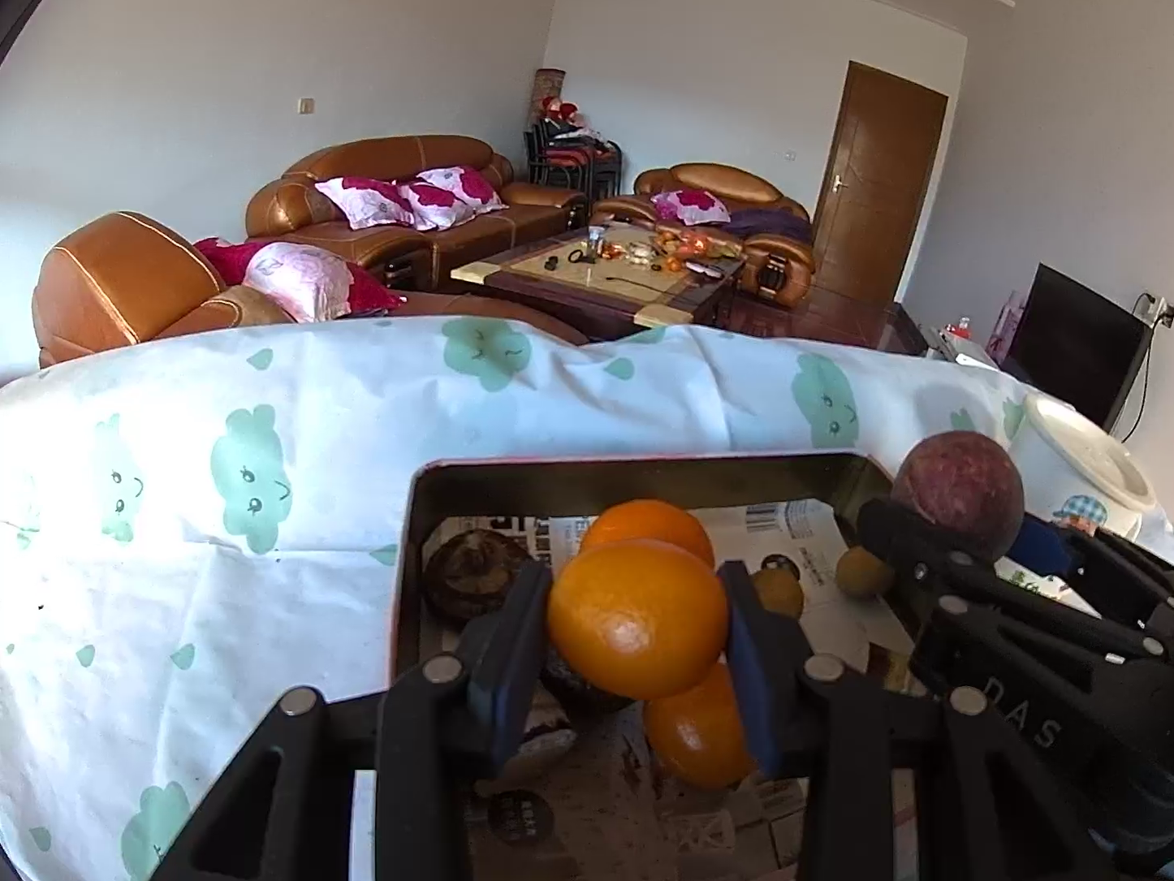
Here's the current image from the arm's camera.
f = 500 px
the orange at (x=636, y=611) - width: 3.8 centimetres
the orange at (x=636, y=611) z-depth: 9.4 centimetres
